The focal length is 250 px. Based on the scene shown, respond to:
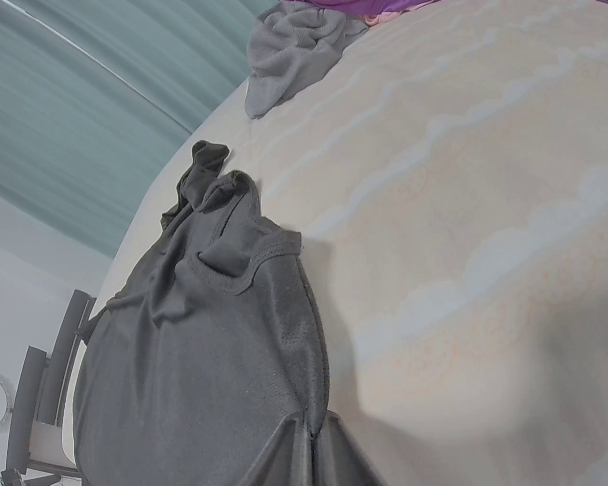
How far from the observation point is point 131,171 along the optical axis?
5.398 feet

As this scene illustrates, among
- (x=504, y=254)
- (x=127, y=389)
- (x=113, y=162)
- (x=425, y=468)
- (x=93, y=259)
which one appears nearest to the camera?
(x=425, y=468)

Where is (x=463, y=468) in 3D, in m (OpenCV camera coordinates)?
(0.047, 0.063, 0.045)

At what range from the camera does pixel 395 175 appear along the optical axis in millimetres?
129

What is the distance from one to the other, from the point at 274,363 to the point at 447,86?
0.202m

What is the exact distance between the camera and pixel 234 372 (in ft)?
0.385

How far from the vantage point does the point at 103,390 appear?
0.787 ft

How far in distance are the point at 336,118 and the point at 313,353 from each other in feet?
0.651

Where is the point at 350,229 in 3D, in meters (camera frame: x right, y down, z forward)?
(0.024, -0.007, 0.129)

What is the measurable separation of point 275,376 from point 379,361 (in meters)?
0.047

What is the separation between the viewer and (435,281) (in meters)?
0.085

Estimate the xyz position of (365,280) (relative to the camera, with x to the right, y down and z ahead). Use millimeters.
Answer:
(27, 16, 106)

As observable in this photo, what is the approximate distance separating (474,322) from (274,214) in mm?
151

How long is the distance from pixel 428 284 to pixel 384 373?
1.45 inches

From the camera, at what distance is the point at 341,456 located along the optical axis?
5.2 centimetres

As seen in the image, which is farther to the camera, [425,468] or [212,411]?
[212,411]

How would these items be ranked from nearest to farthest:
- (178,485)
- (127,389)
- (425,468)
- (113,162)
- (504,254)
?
(425,468) < (504,254) < (178,485) < (127,389) < (113,162)

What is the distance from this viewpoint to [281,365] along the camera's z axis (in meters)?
0.100

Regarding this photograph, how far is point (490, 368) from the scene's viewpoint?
0.188 feet

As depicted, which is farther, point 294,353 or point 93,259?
point 93,259

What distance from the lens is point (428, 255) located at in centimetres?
9.3

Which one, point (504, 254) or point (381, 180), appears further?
point (381, 180)

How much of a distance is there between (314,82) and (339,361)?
0.351m
